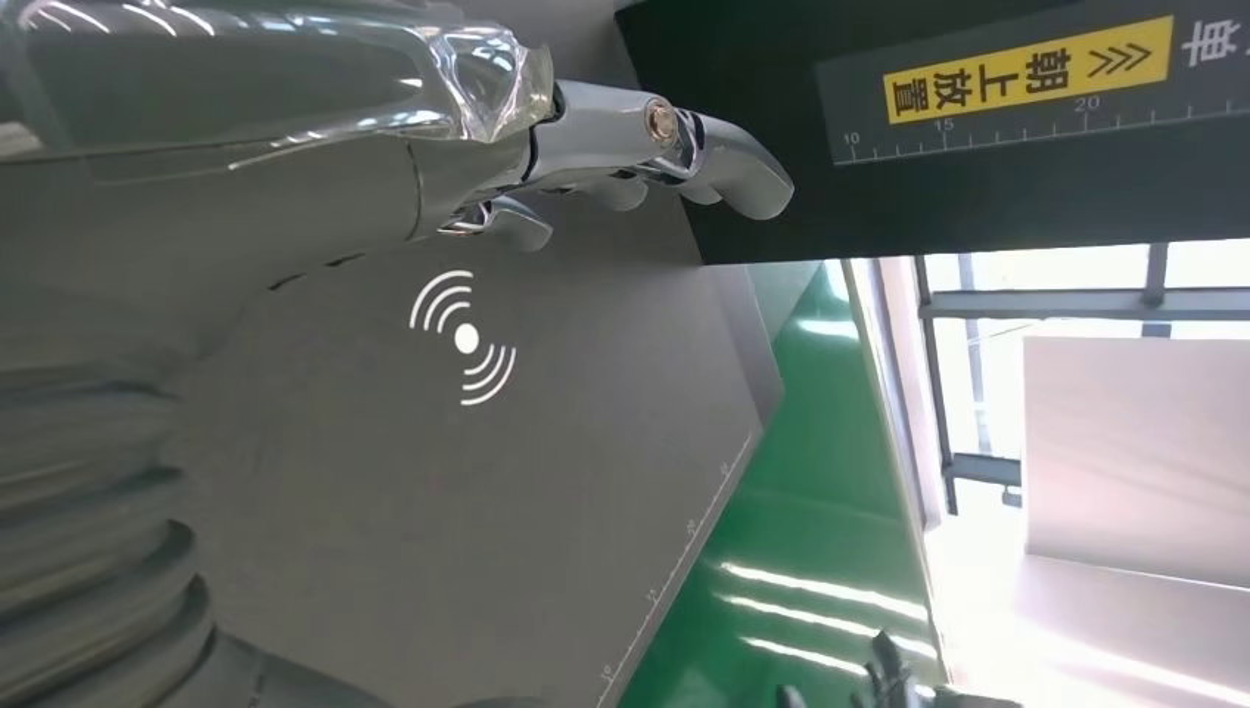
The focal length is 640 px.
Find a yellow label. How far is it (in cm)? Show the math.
Position in the image: (1104, 59)
Edge pixels: (1026, 46), (1037, 101)
Size in the image = √((1037 − 1026)² + (101 − 46)²) = 56 px
Actual size ≈ 2.0 cm
Depth = focal length × actual size / size in the image = 640 × 2.0 / 56 = 22.9 cm
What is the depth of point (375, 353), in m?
0.22
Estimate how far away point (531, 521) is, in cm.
28.3
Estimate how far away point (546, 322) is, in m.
0.29
